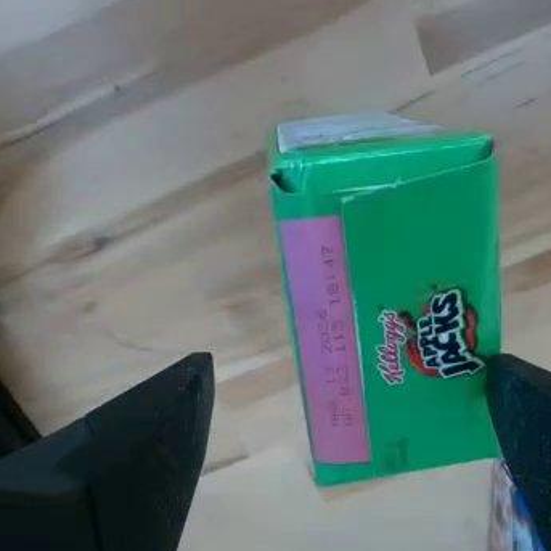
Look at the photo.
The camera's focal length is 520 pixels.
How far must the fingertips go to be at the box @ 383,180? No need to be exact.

About 4 centimeters straight-line.

